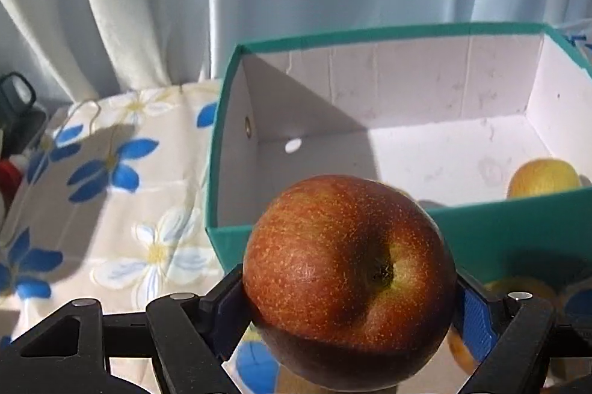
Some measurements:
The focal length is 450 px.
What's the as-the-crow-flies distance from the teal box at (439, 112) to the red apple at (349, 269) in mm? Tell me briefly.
About 347 mm apart.

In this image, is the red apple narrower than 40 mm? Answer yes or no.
no

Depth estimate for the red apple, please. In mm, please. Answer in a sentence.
Its depth is about 108 mm.

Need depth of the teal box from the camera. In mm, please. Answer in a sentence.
I'd estimate 434 mm.

